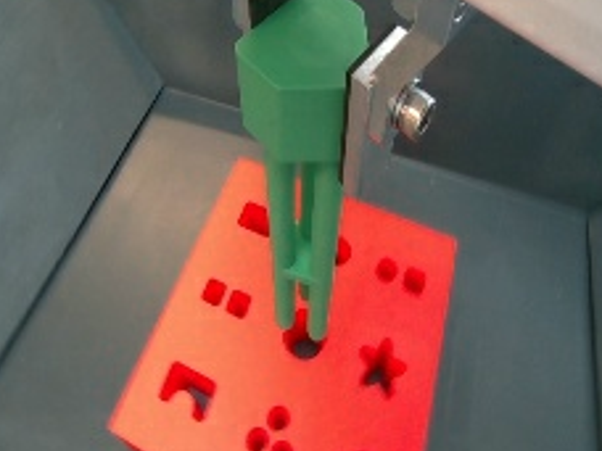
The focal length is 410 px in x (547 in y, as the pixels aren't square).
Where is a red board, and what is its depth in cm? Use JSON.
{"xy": [326, 449], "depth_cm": 30.8}
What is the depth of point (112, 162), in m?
0.500
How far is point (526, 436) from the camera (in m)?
0.354
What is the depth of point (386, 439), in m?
0.310
